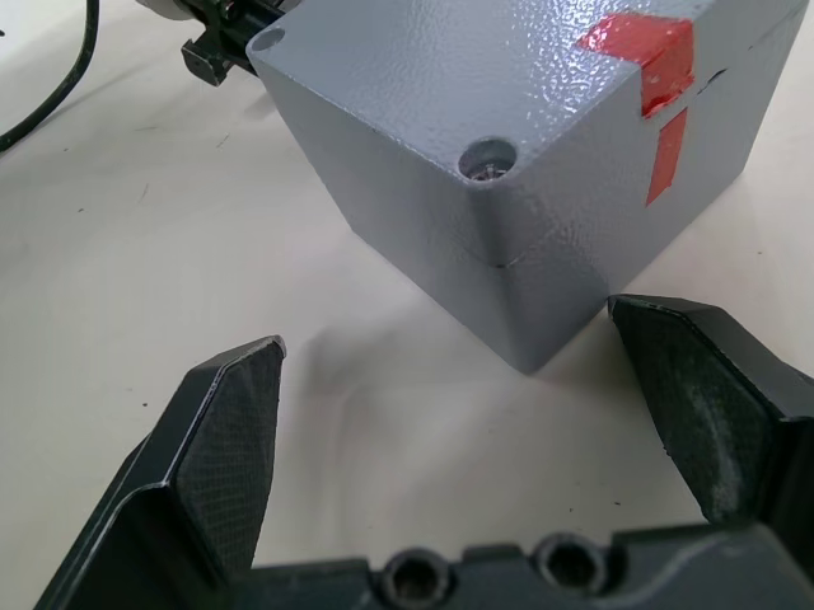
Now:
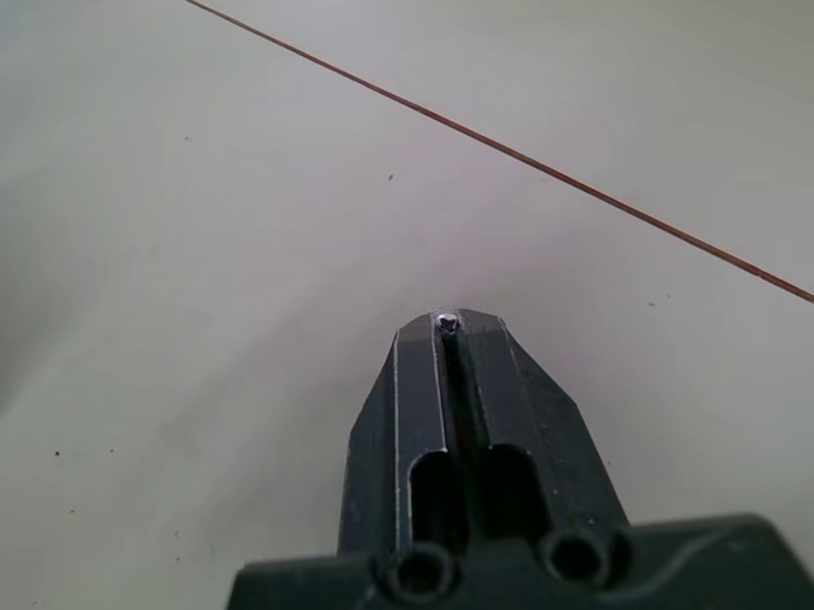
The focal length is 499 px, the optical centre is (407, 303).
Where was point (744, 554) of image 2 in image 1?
on the gripper
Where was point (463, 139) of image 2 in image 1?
out of view
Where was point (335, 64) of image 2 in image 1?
out of view
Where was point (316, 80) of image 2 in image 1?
out of view
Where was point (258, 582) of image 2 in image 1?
on the gripper
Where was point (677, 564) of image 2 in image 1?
on the gripper
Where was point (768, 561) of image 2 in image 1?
on the gripper
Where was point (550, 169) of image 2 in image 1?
out of view
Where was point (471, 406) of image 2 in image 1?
on the gripper
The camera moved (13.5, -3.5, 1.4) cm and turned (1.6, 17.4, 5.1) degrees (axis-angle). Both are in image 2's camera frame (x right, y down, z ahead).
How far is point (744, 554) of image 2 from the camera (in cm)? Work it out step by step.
Same point in image 1: it moves with the camera, so can't triangulate
Depth ≈ 4.8 cm
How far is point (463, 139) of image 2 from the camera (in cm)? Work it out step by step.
Same point in image 1: out of view, so can't triangulate
Depth ≈ 18.4 cm
